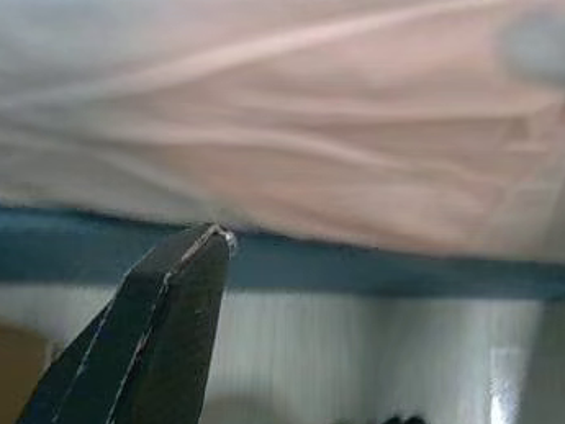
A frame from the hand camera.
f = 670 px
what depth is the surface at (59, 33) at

Around 9 in

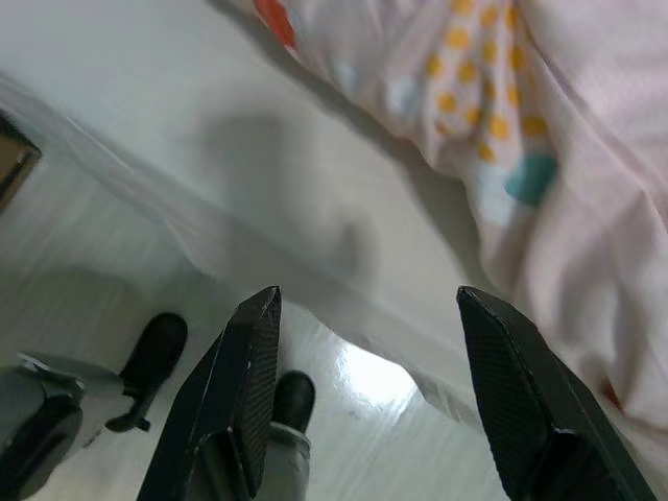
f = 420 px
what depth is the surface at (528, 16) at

Around 5 in

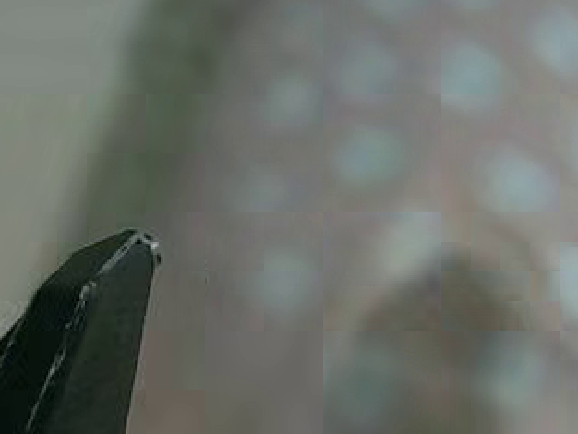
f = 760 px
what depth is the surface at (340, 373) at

Around 6 in

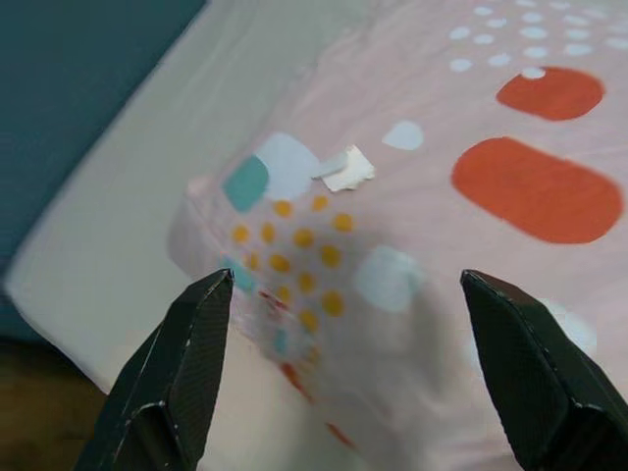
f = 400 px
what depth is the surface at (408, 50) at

Around 11 in

